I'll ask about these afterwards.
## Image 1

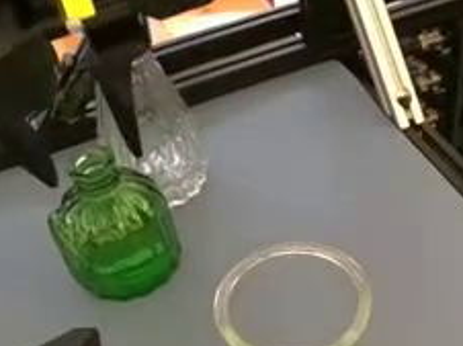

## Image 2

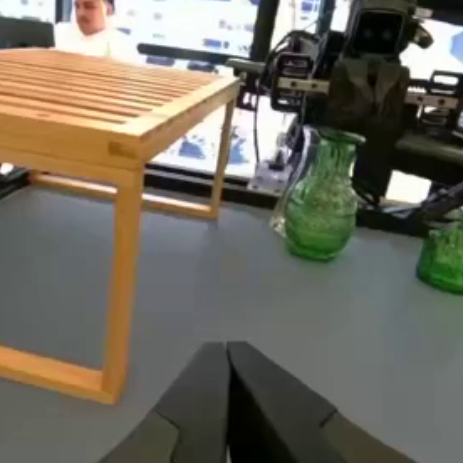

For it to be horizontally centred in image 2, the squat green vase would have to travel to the left.
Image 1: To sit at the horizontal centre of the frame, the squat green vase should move right.
